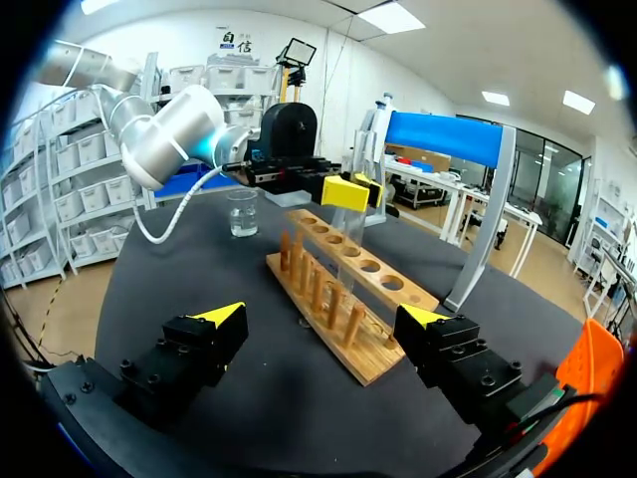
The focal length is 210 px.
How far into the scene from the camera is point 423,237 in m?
0.47

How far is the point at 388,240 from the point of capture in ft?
1.44

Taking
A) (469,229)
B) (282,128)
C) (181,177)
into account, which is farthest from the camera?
(469,229)

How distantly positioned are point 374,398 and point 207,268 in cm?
30.3

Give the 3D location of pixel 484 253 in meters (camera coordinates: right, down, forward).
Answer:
(0.217, 0.028, 0.221)

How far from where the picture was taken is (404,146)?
2979mm

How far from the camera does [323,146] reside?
103.99 inches

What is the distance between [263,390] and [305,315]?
0.11 metres

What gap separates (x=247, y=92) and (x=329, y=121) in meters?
1.38

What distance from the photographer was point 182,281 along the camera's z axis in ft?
0.88

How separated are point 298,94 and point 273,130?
6.692 ft

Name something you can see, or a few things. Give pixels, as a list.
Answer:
- glass beaker (241, 211)

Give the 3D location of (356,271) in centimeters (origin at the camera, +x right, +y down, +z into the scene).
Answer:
(3.2, 3.6, 19.3)

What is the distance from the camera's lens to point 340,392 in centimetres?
15.4

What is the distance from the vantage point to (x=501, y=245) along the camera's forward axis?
2.21 m

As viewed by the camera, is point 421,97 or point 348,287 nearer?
point 348,287

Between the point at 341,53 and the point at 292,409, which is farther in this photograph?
the point at 341,53

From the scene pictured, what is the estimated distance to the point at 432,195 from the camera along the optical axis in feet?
10.82
